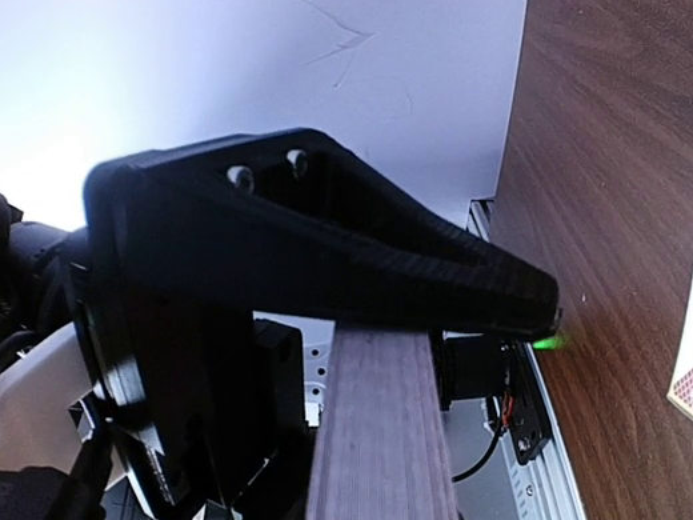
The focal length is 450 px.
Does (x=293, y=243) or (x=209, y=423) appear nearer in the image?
(x=293, y=243)

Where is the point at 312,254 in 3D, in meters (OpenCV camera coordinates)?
(-0.006, -0.001, 0.079)

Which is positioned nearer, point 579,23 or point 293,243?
point 293,243

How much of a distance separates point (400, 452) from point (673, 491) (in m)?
0.213

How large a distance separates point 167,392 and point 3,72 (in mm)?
565

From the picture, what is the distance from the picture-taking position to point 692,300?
0.495ft

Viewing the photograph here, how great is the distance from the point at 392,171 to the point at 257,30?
8.90 inches

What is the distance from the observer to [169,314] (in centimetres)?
9.3

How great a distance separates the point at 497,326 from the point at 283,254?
4.2 cm

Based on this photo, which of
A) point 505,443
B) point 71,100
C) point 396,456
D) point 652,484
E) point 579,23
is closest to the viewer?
point 396,456

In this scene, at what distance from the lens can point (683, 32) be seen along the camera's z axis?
15.7 centimetres

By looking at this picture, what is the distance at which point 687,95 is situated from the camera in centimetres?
16.4

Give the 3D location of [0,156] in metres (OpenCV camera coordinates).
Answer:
(-0.493, -0.145, 0.503)

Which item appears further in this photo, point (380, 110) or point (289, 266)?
point (380, 110)

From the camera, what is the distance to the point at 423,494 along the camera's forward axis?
2.37 inches

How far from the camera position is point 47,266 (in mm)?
131

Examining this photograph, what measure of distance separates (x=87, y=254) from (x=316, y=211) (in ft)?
0.183

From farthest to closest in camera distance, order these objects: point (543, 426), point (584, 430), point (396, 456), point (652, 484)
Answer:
1. point (543, 426)
2. point (584, 430)
3. point (652, 484)
4. point (396, 456)

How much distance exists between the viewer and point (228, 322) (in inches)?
4.48

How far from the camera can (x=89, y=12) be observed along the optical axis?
1.264 feet

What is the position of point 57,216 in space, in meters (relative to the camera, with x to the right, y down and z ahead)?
(-0.437, -0.065, 0.588)

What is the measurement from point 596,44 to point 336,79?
27.8cm

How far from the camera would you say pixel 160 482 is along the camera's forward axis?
115 millimetres
